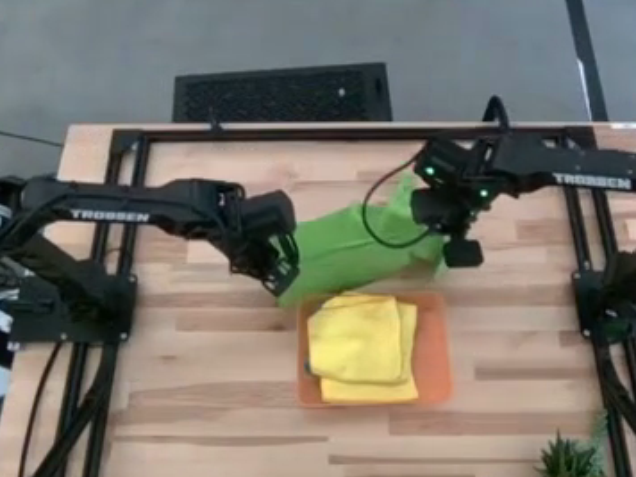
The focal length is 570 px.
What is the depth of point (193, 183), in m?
0.75
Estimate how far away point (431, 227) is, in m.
0.86
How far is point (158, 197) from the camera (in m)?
0.73
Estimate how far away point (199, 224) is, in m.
0.73
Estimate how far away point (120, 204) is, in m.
0.70
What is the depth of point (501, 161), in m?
0.76
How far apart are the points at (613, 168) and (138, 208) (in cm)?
58.7
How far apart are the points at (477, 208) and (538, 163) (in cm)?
14.1
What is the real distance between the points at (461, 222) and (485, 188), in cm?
13.7
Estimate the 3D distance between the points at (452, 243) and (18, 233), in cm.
59.2
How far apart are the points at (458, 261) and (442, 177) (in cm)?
14.0
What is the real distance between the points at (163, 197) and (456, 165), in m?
0.40
